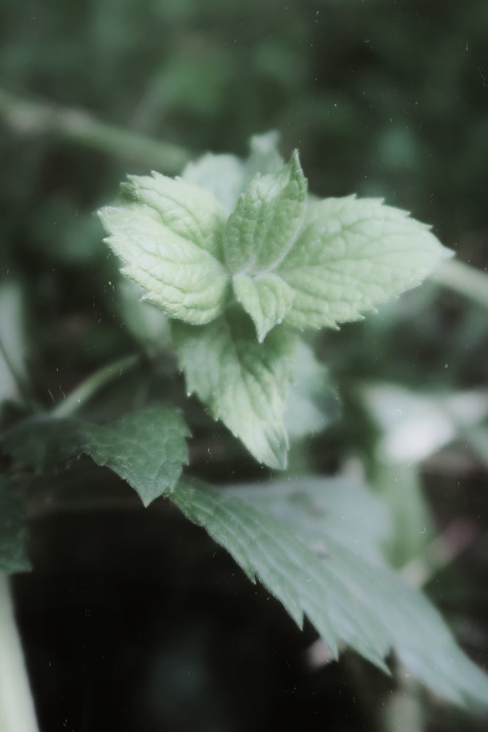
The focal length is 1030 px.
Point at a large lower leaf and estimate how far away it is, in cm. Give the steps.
Position in the image: (239, 380)
Edges: (207, 326), (285, 465)
Apparent span = sqrt((285 - 207)^2 + (465 - 326)^2) = 159 px
Real span ≈ 2.9 cm
Distance = focal length * real span / apparent span = 1030 * 2.9 / 159 = 18.8 cm
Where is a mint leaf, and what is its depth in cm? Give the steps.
Position in the image: (355, 259)
Edges: (292, 288), (427, 227)
Apparent span = sqrt((427 - 292)^2 + (288 - 227)^2) = 148 px
Real span ≈ 2.7 cm
Distance = focal length * real span / apparent span = 1030 * 2.7 / 148 = 18.8 cm
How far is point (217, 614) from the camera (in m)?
0.23
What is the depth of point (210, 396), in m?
0.19
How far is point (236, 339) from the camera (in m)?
0.19
